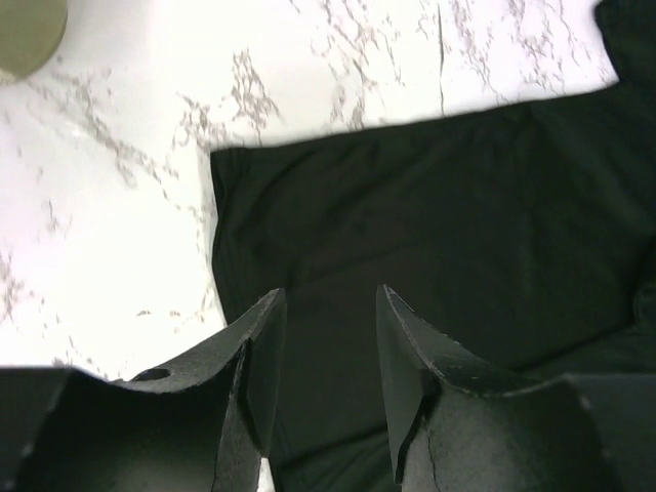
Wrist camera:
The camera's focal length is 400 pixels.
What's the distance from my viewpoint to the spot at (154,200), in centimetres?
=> Depth: 27.1 cm.
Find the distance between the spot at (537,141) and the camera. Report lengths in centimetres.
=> Its depth is about 34.6 cm.
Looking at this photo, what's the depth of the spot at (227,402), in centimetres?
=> The spot at (227,402) sits about 6.8 cm away.
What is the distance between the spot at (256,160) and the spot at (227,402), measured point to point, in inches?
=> It comes to 9.2 in.
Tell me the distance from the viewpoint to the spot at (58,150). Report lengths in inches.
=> Estimated at 9.9 in.
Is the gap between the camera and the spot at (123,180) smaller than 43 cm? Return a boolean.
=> True
